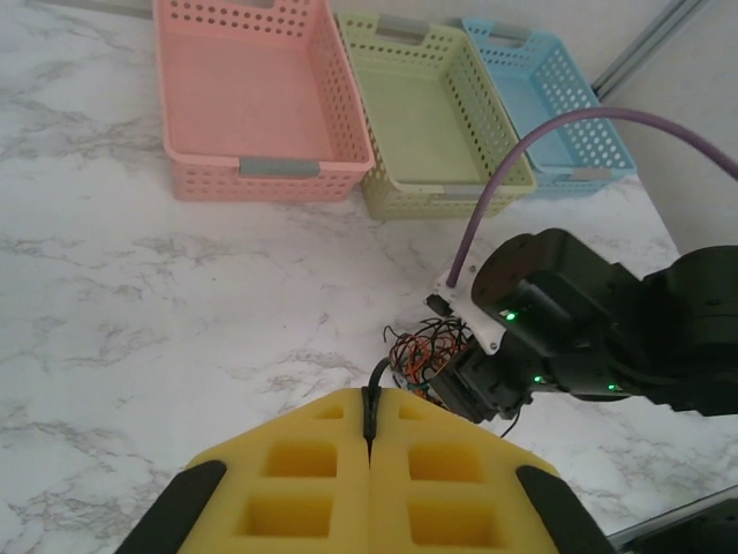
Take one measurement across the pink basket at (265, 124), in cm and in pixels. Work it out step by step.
True size: about 23.0 cm
Edges: (163, 100), (359, 100)
Size in pixels = 359 - 163 = 196 px
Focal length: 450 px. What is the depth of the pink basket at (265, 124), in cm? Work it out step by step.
Depth = focal length * true size / size in pixels = 450 * 23.0 / 196 = 52.8 cm
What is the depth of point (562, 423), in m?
0.522
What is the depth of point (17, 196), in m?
0.422
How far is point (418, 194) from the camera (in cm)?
49.5
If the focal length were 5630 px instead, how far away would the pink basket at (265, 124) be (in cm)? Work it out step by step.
Depth = focal length * true size / size in pixels = 5630 * 23.0 / 196 = 660.7 cm
